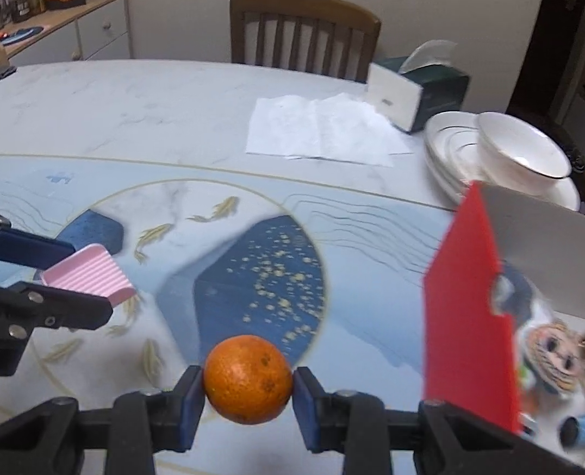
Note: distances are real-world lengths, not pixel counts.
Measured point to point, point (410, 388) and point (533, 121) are 300 cm apart.
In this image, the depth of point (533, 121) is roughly 253 cm.
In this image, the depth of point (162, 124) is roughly 48 cm.
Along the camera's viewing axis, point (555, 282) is 31 cm out.
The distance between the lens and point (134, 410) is 8 cm.
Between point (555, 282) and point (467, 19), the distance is 107 cm.
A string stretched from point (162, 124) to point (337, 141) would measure 22 cm.
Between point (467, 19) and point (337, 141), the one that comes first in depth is point (337, 141).
